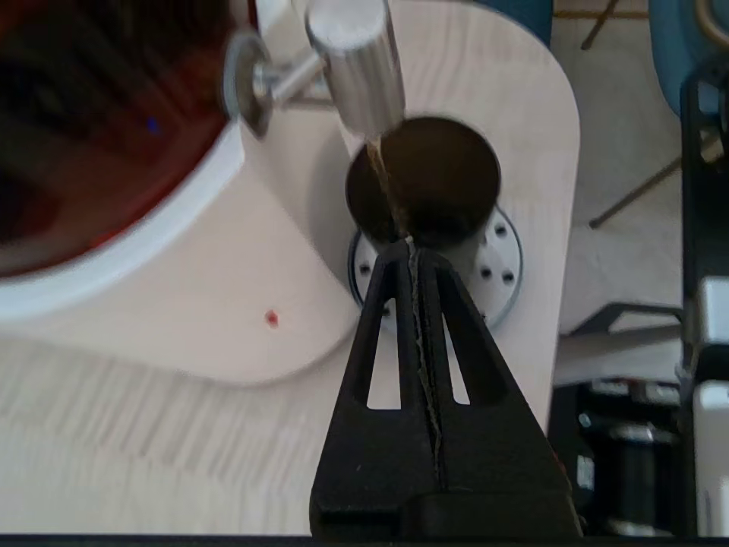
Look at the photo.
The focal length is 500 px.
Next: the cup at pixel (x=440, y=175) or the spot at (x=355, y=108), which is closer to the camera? The spot at (x=355, y=108), by the look of it.
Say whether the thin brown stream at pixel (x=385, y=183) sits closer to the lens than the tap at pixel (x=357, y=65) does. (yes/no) No
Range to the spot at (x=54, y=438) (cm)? The camera is 42.2cm from the spot at (x=54, y=438).
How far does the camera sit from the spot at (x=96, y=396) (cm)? Depth: 42.7cm.
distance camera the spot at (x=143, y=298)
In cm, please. Its depth is about 19.5cm.
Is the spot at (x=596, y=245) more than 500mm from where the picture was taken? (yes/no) Yes
